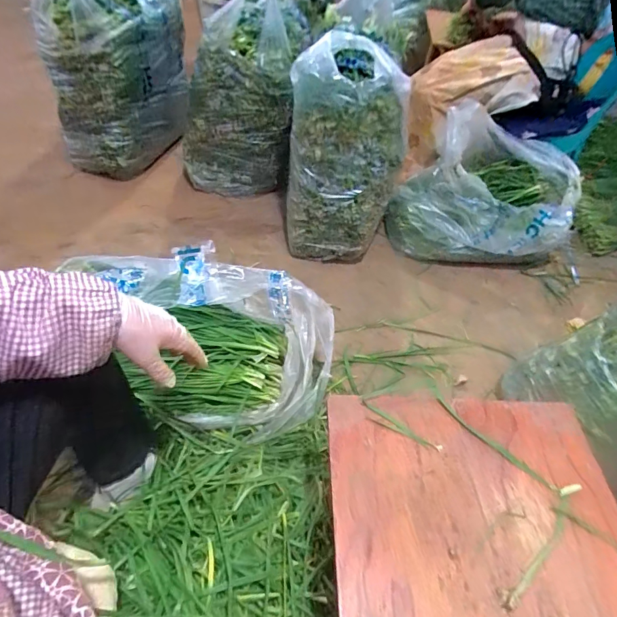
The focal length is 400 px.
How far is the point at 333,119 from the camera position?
1.078m

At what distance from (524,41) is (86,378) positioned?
1.712m

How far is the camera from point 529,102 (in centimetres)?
145.1

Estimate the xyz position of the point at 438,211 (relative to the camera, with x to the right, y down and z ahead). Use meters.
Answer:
(0.437, -0.325, 1.357)

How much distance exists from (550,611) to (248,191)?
58.40 inches

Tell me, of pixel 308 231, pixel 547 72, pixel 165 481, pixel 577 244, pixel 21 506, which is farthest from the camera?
pixel 577 244

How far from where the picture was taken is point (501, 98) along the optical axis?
144.9 centimetres

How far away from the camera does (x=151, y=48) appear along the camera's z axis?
1399 mm

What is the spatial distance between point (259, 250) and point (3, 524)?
1.141 metres

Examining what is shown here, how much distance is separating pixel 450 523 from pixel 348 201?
903 mm

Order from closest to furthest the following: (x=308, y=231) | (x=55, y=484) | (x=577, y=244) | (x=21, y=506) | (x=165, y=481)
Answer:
(x=21, y=506) → (x=165, y=481) → (x=55, y=484) → (x=308, y=231) → (x=577, y=244)

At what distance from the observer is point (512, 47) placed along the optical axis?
1.415 metres

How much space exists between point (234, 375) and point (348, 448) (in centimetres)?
37.0

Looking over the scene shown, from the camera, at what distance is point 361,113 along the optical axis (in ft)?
3.495

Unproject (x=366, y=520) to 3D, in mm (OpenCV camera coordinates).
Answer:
(70, 254, 485)

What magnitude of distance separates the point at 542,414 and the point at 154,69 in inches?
63.93

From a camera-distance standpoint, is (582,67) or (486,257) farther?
(582,67)

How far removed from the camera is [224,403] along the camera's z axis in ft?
2.737

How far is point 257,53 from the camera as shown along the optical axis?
48.28 inches

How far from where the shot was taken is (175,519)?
26.64 inches

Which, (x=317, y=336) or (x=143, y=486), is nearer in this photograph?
(x=143, y=486)

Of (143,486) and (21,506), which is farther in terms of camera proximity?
(143,486)

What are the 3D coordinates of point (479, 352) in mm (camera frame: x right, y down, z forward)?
(516, 132, 1221)
